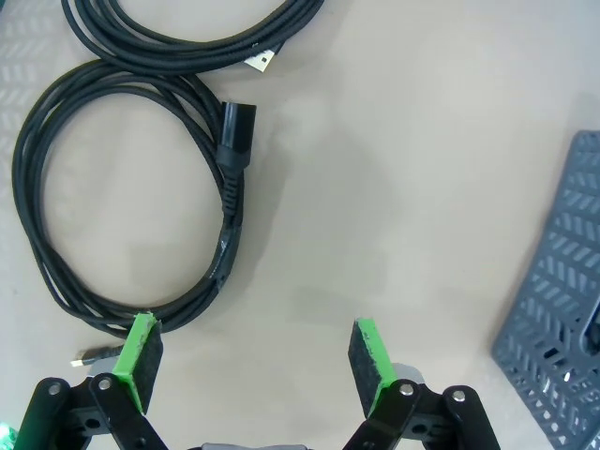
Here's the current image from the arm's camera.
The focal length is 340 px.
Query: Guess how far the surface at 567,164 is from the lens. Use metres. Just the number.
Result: 0.192
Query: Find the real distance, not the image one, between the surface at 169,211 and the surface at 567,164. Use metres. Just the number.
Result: 0.274
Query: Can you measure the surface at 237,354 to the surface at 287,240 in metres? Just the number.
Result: 0.086
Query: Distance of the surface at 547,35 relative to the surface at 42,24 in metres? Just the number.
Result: 0.344
